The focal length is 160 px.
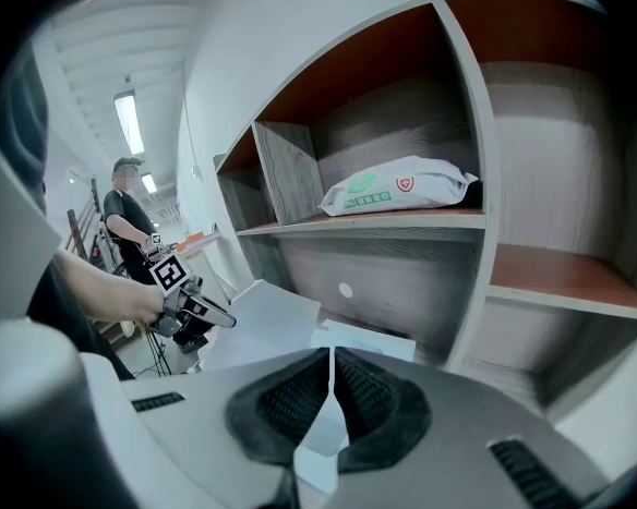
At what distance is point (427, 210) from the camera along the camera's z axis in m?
0.15

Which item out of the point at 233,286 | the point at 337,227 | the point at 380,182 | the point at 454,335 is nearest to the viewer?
the point at 380,182

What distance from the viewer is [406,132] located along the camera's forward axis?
0.21 meters

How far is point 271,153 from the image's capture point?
28.0cm

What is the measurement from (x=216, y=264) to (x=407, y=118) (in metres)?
2.56

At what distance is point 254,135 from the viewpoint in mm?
260

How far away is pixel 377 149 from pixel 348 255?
0.795 ft

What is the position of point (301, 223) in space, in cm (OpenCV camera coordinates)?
(-2.8, -5.1, 27.4)

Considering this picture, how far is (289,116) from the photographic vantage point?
10.43 inches

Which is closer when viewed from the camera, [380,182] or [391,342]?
[380,182]

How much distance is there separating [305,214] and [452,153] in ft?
0.93

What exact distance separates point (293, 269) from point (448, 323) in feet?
1.69

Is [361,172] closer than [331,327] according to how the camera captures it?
Yes

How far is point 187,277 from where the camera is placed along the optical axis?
266 millimetres

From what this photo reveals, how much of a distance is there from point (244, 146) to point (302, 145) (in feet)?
0.48

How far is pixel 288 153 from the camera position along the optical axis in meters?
0.30

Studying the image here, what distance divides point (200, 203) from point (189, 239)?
0.52 metres

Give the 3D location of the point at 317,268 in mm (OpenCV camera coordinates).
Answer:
(-2, 45, 516)

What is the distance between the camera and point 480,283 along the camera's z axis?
0.12 metres

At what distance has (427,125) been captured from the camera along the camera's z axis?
0.602 ft

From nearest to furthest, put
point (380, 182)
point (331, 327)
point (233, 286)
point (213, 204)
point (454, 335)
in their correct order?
1. point (380, 182)
2. point (454, 335)
3. point (331, 327)
4. point (213, 204)
5. point (233, 286)

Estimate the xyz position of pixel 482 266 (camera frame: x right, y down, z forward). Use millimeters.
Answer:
(151, 9, 112)

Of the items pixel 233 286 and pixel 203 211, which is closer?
pixel 203 211
